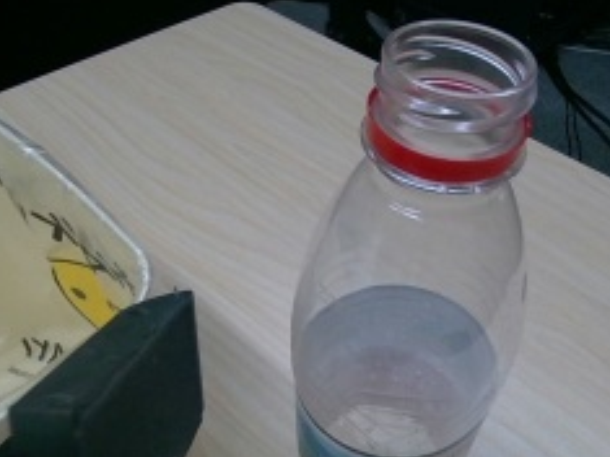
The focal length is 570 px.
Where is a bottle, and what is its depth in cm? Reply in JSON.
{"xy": [406, 315], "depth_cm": 13.5}
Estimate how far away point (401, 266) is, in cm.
13.1
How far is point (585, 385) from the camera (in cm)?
31.8
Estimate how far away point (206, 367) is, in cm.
31.7
